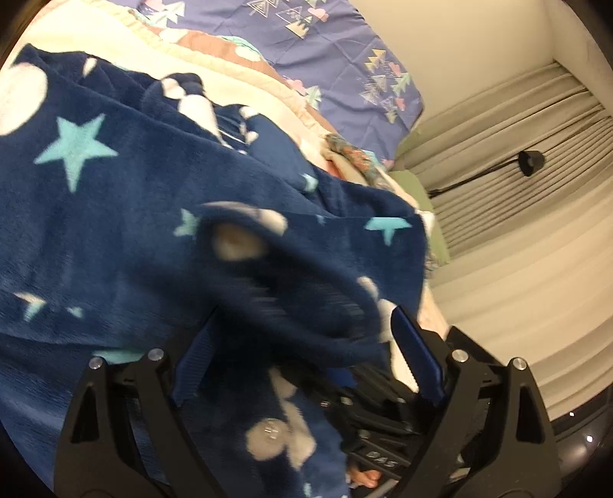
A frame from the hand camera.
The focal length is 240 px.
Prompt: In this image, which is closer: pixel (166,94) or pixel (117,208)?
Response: Pixel (117,208) sits closer.

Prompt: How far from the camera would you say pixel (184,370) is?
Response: Roughly 0.066 meters.

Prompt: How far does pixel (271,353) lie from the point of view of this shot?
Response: About 0.139 meters.

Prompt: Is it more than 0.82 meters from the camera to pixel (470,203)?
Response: Yes.

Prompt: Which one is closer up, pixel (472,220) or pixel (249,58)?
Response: Pretty sure it's pixel (249,58).

